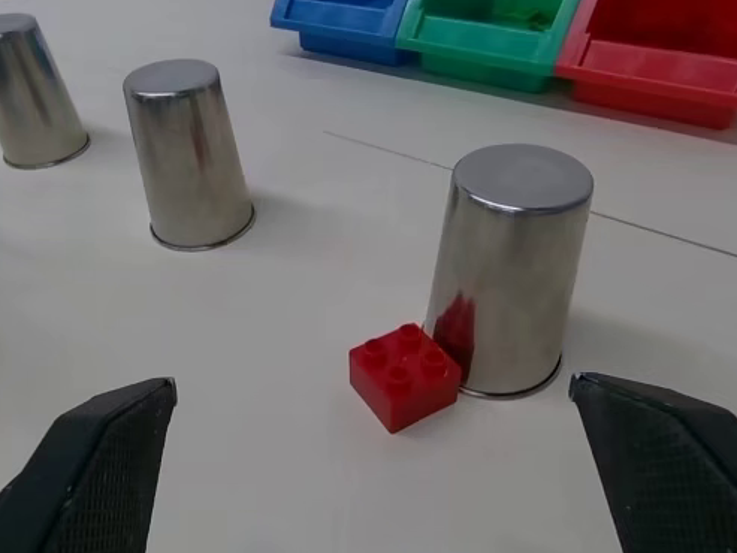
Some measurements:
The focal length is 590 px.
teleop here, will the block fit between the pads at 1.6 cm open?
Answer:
no
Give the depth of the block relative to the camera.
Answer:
about 21.4 cm
